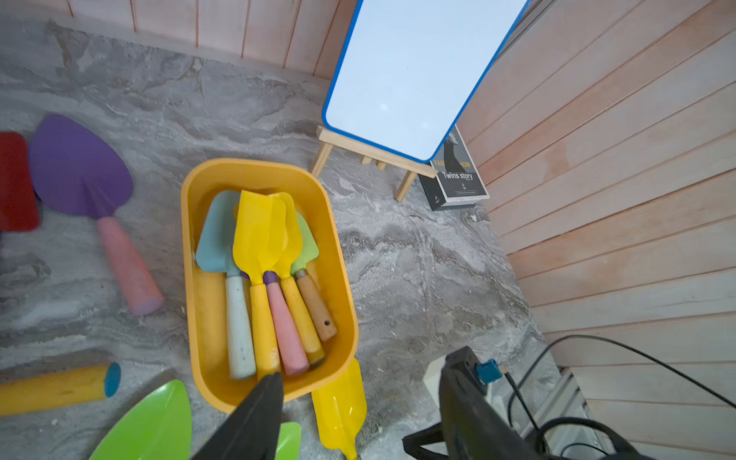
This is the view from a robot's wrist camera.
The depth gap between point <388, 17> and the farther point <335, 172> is 15.4 cm.
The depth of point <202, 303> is 28.2 cm.
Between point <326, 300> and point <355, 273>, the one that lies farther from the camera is point <355, 273>.
